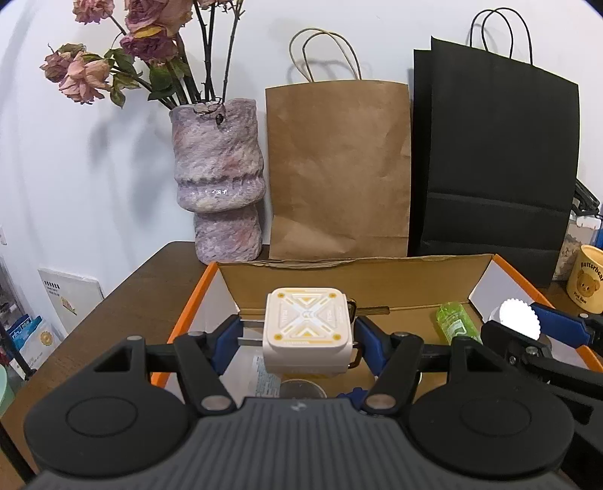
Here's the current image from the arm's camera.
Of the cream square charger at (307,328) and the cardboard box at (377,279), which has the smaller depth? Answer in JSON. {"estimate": "cream square charger"}
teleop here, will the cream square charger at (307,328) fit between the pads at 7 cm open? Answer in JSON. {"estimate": true}
